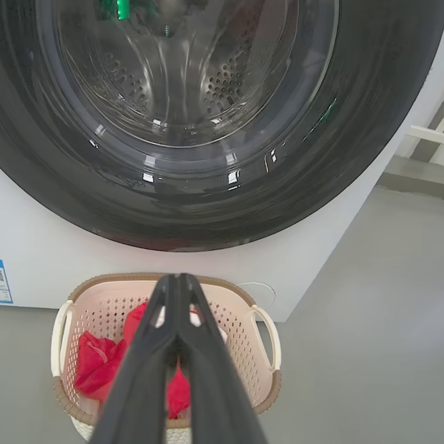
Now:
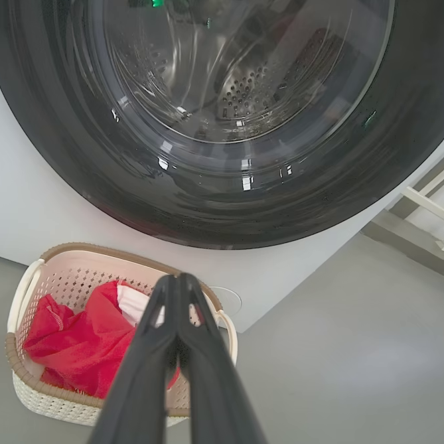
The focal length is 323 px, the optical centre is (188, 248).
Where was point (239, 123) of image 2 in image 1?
[219, 119]
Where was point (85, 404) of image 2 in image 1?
hidden
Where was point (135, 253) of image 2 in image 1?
[158, 270]
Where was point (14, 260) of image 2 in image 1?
[48, 307]
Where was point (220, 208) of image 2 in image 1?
[225, 205]
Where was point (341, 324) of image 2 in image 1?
[390, 286]
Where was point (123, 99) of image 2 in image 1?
[99, 127]
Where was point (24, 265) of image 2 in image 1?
[56, 309]
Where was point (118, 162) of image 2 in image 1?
[115, 190]
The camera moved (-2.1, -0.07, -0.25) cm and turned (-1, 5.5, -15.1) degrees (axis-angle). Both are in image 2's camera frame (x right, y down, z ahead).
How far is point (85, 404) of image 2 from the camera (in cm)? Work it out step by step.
Same point in image 1: hidden, so can't triangulate
Estimated depth: about 38.1 cm
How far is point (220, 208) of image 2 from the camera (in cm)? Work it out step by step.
Same point in image 1: (225, 205)
Lens distortion: small
Corrected for the turn = (225, 205) rotated by (1, -5.5, 15.1) degrees = (205, 207)
Disparity in x = 205 - 220 = -15 px
Pixels from centre = 205 - 188 = 17 px
Depth = (focal length * move right - pixels from centre * move ahead) / disparity = (323 * (-2.1) - 17 * (-0.25)) / (-15) = (-678.3 - (-4.25)) / (-15) = -674.05 / (-15) = 44.9 cm
